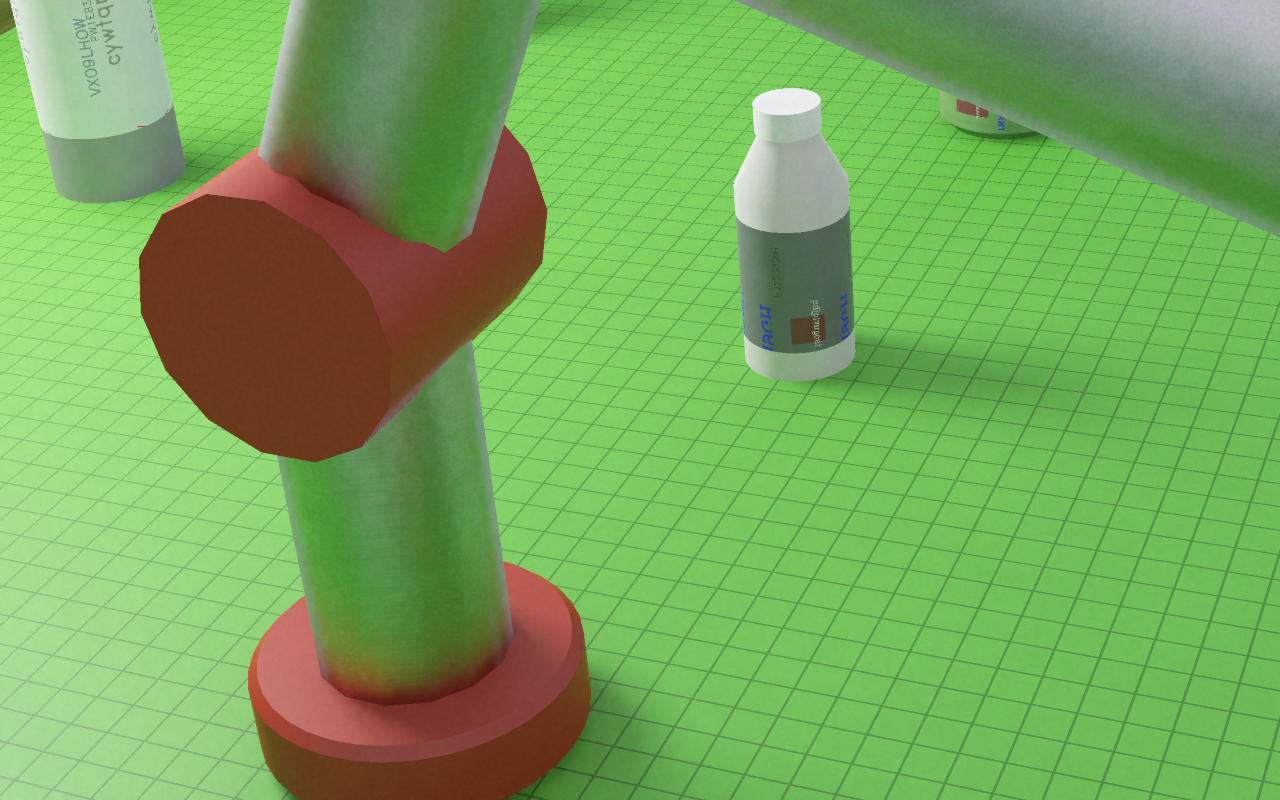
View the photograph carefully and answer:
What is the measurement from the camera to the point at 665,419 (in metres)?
0.983

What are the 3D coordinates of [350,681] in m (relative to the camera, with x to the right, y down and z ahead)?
(-0.102, 0.099, 0.763)

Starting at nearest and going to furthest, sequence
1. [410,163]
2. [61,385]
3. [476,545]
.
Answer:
[410,163]
[476,545]
[61,385]

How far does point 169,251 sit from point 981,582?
13.91 inches

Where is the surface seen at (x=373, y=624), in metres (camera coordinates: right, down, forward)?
(-0.091, 0.077, 0.744)

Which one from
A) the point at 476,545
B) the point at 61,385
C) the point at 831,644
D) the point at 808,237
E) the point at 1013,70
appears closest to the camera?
the point at 1013,70

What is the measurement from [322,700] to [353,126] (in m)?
0.229

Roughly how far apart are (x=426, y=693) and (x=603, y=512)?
0.180 metres

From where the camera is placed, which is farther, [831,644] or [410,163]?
[831,644]

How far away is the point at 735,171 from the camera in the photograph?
1207mm

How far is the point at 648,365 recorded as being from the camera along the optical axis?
1.027m

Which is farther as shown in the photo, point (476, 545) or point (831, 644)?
point (831, 644)

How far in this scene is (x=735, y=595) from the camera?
2.825 feet

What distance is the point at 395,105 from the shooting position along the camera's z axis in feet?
2.074

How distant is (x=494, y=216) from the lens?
70.5cm

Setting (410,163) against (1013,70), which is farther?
(410,163)

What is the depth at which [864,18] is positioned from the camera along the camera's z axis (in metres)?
0.532

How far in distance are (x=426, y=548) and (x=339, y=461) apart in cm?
4.5

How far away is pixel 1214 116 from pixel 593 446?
19.96 inches

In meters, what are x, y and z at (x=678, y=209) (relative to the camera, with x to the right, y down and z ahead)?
(0.021, -0.103, 1.171)

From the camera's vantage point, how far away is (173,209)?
0.665m

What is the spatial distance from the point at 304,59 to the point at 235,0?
92.4 centimetres

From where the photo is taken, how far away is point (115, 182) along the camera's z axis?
123.7 cm
